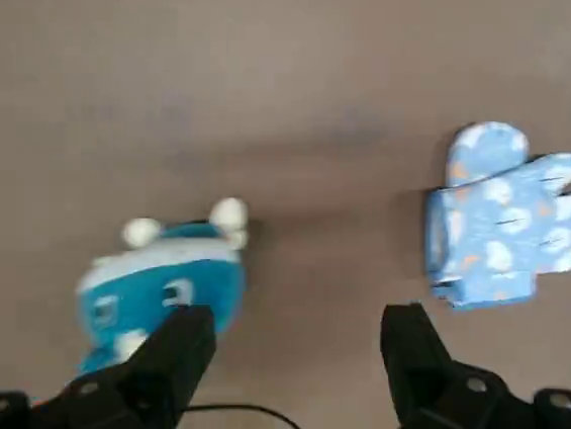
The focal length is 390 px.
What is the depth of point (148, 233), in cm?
44.3
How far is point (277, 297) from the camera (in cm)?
52.0
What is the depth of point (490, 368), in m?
0.610
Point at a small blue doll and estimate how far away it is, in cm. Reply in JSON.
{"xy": [185, 262], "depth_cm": 33.0}
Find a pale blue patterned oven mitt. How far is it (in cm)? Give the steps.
Position in the image: (503, 226)
Edge pixels: (474, 306), (541, 157)
Apparent size = √((541 - 474)² + (306 - 157)²) = 163 px
Physical size ≈ 22.6 cm
Distance = focal length · physical size / apparent size = 390 · 22.6 / 163 = 54.1 cm
